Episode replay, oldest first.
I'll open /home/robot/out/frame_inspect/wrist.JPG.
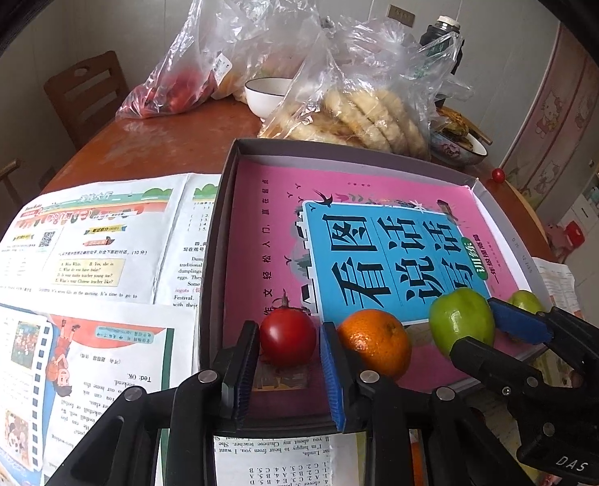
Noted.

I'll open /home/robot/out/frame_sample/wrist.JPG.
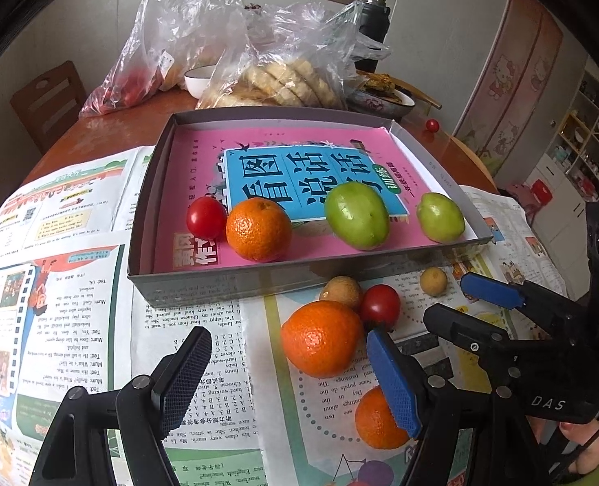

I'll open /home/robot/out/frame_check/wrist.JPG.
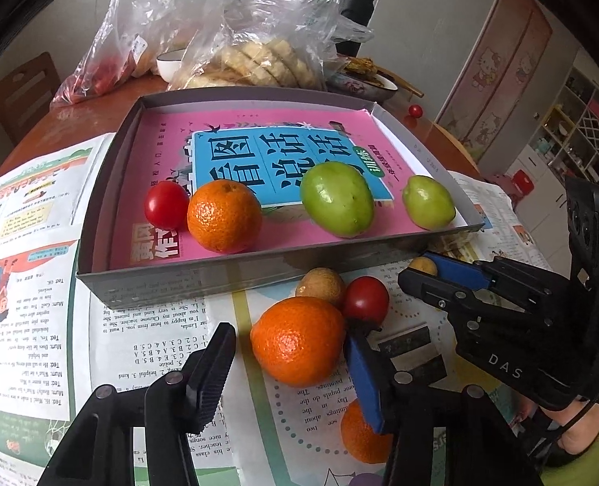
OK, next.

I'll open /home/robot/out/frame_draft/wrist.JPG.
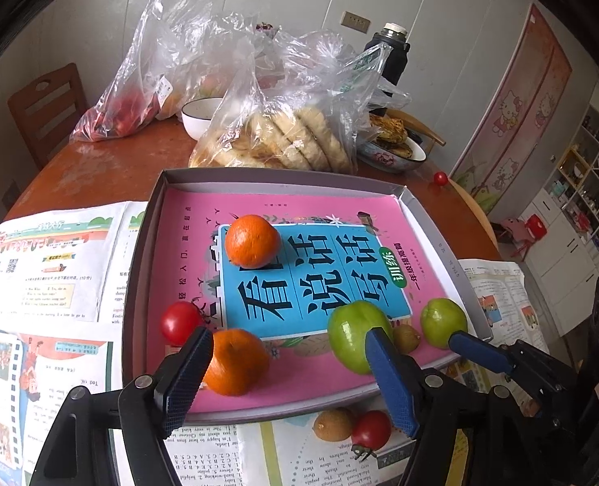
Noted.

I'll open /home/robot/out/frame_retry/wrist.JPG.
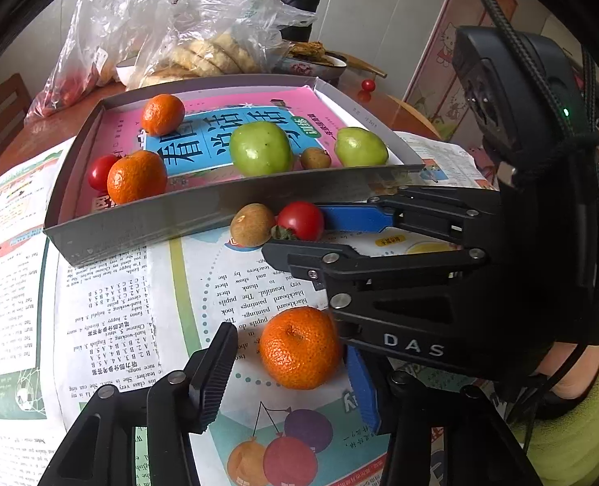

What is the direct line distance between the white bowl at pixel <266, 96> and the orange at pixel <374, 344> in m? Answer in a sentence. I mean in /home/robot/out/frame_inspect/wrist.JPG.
In the real scene, the white bowl at pixel <266, 96> and the orange at pixel <374, 344> are separated by 0.302 metres, point to point.
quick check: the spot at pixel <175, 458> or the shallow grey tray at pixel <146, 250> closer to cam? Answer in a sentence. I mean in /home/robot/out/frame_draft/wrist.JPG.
Weighing the spot at pixel <175, 458> against the shallow grey tray at pixel <146, 250> for camera distance, the nearer is the spot at pixel <175, 458>.
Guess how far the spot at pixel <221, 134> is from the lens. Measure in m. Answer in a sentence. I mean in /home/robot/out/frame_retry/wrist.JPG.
From where the picture was taken, the spot at pixel <221, 134> is about 0.217 metres away.
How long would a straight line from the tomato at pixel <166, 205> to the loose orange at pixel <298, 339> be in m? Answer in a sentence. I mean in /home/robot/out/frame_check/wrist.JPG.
The loose orange at pixel <298, 339> lies at a distance from the tomato at pixel <166, 205> of about 0.101 metres.
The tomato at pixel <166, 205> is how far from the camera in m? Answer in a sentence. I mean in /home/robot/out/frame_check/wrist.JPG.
Seen from the camera, the tomato at pixel <166, 205> lies at a depth of 0.126 metres.
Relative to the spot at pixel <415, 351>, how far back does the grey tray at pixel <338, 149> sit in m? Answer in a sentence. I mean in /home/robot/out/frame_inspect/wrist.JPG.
The depth of the grey tray at pixel <338, 149> exceeds that of the spot at pixel <415, 351> by 0.099 metres.
